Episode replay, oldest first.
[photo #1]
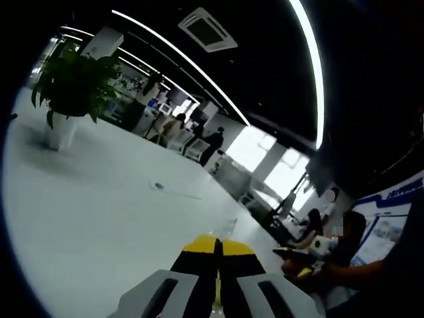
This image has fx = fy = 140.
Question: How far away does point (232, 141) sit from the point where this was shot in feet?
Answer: 18.9

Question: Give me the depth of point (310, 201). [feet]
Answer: 11.9

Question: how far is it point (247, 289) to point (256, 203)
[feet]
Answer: 7.8

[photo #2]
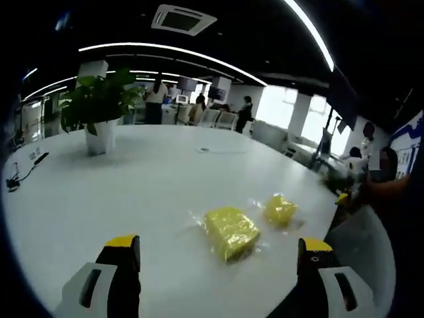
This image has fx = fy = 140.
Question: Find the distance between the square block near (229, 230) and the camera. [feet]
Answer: 0.7

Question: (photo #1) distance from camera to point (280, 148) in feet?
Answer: 15.7

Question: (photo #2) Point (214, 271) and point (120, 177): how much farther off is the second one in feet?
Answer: 0.5

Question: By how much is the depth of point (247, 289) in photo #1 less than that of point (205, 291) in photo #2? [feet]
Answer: 0.3

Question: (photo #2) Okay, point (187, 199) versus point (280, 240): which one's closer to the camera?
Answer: point (280, 240)

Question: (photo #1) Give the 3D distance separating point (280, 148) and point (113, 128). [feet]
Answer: 16.8

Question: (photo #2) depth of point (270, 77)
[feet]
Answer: 13.0

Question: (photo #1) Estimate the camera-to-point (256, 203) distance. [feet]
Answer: 7.5

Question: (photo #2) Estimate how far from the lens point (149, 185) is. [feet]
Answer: 1.1

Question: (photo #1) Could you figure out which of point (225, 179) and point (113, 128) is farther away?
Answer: point (225, 179)

